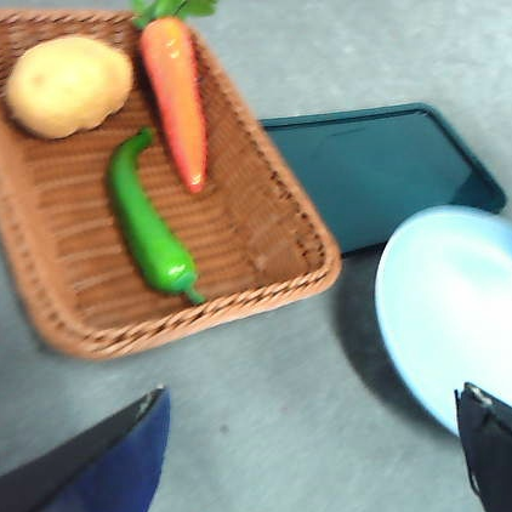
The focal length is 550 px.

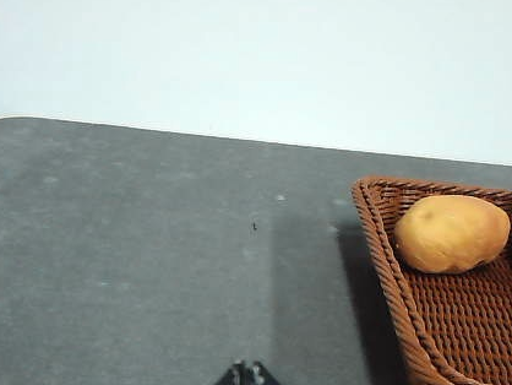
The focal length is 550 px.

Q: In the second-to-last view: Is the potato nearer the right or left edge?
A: left
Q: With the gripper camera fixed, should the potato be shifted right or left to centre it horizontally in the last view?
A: left
